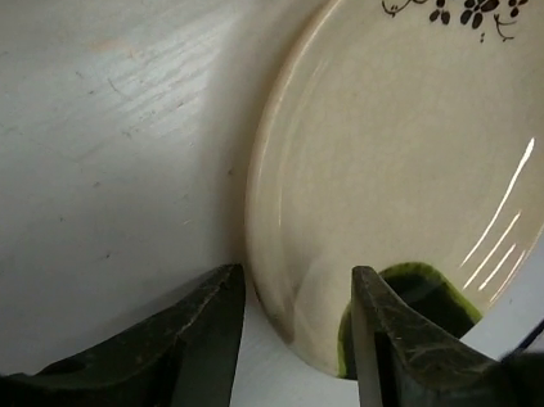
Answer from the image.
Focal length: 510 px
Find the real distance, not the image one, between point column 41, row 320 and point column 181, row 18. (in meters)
0.080 m
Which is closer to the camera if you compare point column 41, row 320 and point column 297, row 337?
Point column 41, row 320
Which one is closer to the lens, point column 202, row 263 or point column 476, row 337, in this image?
Point column 202, row 263
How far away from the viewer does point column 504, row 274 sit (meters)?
0.209 m
